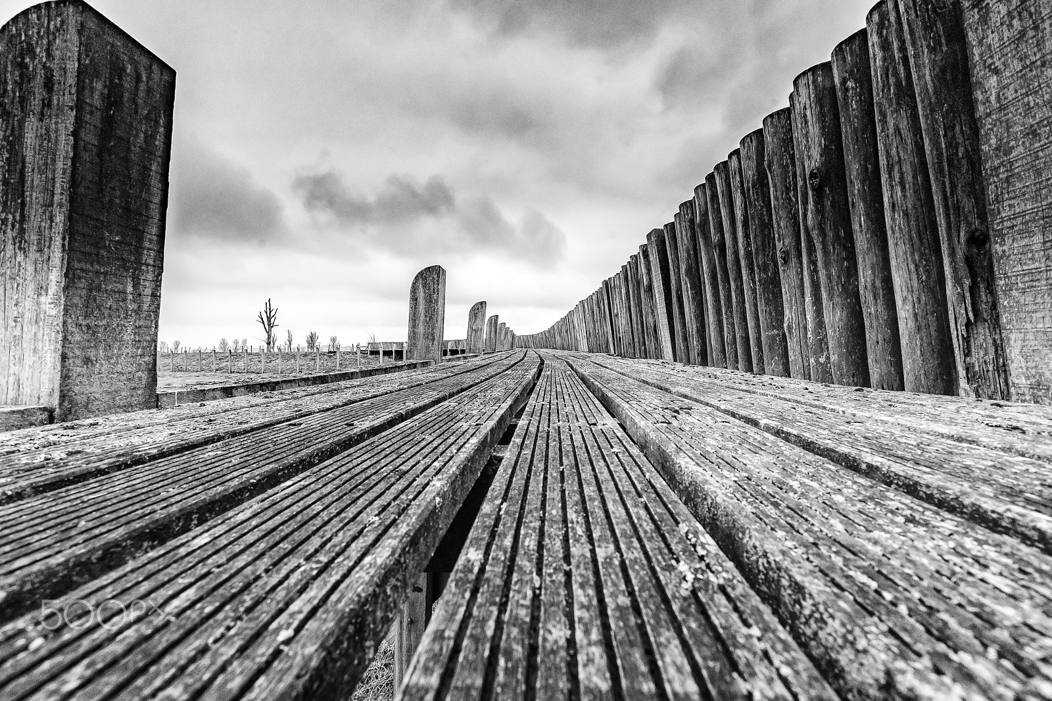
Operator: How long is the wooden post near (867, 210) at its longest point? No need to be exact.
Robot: 4 feet
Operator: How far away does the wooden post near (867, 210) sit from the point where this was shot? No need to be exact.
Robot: 6 feet
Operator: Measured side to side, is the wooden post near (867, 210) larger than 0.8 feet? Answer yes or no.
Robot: No
